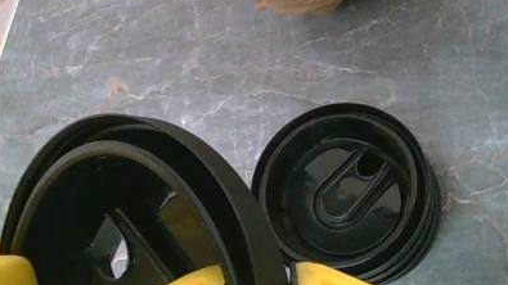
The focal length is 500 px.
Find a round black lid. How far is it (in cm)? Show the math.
Pixel: (346, 188)
Endpoints: (309, 113), (392, 279)
Size in the image = sqrt((392 - 309)^2 + (279 - 113)^2) = 186 px
Actual size ≈ 9.2 cm
Distance from the camera = focal length * actual size / size in the image = 500 * 9.2 / 186 = 24.7 cm
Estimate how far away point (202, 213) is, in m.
0.09
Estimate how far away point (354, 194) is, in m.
0.26
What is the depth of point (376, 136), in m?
0.26
